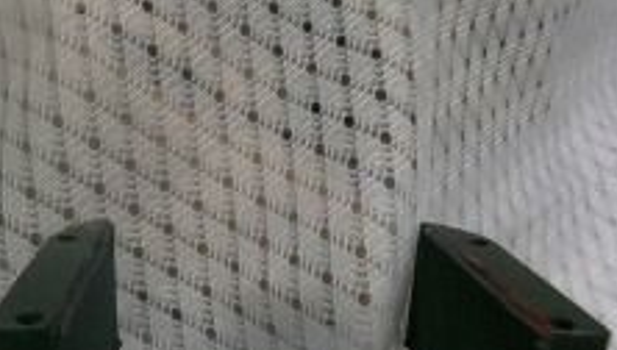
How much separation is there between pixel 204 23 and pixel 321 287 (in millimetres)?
57

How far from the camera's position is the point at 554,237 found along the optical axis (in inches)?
7.17

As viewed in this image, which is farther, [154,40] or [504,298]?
[154,40]

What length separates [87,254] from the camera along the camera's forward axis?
0.084m

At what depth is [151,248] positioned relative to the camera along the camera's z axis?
99mm

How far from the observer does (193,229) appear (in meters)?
0.097

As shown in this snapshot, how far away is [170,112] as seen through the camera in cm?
10.3

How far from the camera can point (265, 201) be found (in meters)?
0.097

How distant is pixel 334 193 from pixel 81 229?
0.135 ft

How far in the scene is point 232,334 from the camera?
0.317 ft

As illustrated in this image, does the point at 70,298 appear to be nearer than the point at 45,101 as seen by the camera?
Yes

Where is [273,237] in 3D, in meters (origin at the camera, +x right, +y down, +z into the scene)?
(-0.006, 0.010, 0.097)

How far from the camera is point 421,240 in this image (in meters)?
0.100

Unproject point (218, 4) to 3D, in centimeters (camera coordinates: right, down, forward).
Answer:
(-1.8, -3.3, 11.8)

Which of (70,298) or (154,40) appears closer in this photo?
(70,298)

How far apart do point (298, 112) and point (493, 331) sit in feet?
0.143
